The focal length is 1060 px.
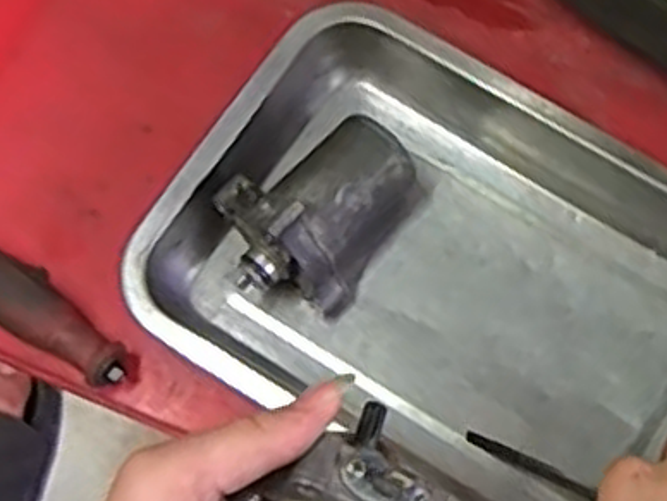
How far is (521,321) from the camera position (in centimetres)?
55.9

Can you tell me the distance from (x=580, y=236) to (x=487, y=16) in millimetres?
147

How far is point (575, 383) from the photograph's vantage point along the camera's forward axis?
0.545 meters

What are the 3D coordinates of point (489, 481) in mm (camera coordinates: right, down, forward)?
(79, 117, 523)

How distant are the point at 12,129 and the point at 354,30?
200mm

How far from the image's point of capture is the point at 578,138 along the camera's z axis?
0.544 metres

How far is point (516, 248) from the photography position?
0.572 metres

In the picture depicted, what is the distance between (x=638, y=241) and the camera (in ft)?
1.863

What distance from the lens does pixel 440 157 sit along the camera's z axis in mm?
595

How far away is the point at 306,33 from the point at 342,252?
117mm

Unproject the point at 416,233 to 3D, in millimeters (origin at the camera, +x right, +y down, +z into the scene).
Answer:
(47, -9, 577)

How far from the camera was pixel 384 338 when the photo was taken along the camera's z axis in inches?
21.92

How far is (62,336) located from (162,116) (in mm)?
146

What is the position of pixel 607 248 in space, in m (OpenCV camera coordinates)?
(0.150, 0.000, 0.567)

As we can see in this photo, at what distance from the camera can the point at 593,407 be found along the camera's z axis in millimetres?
540

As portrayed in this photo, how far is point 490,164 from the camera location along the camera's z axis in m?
0.591
